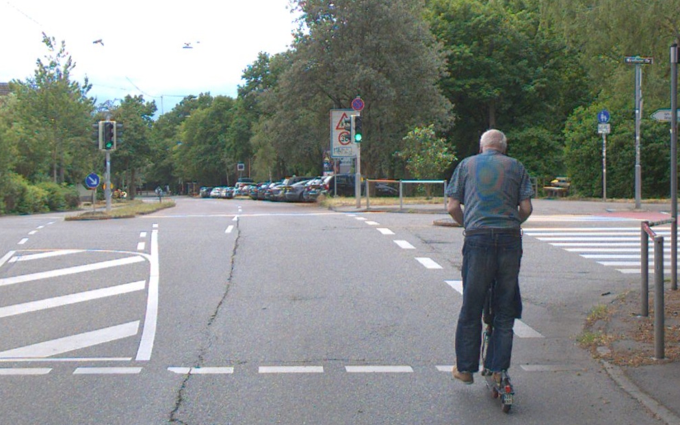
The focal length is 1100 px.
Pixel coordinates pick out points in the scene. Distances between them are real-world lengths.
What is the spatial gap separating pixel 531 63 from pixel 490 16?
3.26m

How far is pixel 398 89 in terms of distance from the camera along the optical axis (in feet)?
151

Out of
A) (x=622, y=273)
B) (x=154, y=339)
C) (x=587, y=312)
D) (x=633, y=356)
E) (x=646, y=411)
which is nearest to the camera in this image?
(x=646, y=411)

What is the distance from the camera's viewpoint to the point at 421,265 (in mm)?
16589

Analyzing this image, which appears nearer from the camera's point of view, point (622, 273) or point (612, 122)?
point (622, 273)

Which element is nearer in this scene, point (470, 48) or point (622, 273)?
point (622, 273)

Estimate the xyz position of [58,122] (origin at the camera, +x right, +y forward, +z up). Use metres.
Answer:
(-14.48, 57.49, 4.43)

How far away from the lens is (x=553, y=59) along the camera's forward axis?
182 ft

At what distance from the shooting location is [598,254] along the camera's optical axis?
730 inches

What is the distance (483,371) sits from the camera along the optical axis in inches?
299

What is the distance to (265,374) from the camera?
8.37 meters

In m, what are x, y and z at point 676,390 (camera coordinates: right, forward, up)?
(2.35, 7.66, -1.18)

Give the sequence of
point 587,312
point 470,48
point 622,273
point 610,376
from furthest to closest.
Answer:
point 470,48, point 622,273, point 587,312, point 610,376

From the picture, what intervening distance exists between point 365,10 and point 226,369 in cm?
3868

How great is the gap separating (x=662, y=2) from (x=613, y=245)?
1878 cm

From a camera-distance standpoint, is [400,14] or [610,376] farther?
[400,14]

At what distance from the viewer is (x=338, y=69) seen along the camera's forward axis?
167ft

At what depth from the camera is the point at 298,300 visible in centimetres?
1292

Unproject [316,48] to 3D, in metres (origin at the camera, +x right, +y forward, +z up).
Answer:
(-1.01, 47.05, 6.65)

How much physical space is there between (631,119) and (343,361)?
108 feet

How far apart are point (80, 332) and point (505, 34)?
156ft

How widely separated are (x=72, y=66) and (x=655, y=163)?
1273 inches

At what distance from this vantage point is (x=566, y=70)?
6266cm
